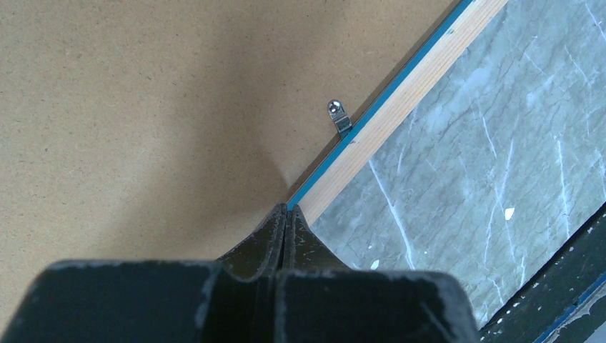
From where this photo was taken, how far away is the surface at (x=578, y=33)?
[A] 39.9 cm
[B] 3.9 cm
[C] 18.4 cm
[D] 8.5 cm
C

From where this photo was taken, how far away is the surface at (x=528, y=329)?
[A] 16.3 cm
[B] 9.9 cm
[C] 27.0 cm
C

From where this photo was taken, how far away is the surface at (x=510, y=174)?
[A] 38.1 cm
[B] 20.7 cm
B

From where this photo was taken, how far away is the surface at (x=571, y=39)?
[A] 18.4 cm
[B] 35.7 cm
A

